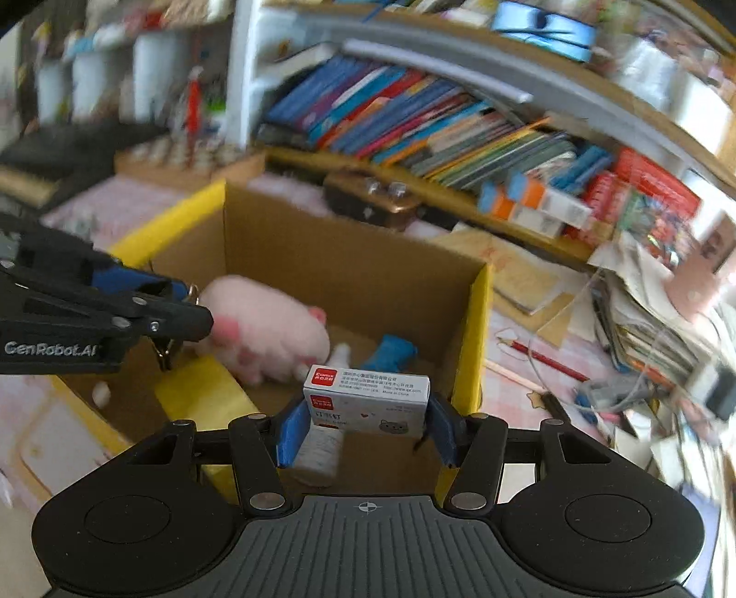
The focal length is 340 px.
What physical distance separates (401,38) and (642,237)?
55.9cm

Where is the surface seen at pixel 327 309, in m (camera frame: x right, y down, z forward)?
(-0.039, -0.008, 0.319)

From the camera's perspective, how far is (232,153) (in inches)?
20.39

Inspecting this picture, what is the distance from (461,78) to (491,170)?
0.559 feet

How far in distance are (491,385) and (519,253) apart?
0.287 metres

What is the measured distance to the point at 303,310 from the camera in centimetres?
26.2

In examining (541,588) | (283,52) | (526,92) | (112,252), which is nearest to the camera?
(541,588)

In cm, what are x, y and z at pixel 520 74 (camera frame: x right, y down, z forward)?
(27.0, -43.7, 45.8)

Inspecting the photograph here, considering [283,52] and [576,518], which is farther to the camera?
[283,52]

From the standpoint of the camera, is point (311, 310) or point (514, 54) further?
point (514, 54)

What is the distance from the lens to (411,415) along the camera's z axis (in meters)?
0.129

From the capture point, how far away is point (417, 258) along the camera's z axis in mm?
259

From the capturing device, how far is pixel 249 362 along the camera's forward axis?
231mm

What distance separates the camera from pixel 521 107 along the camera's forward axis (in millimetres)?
469

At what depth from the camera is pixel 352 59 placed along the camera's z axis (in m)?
0.489

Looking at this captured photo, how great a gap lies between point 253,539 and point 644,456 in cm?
36.6

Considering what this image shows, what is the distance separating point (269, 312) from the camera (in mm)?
234
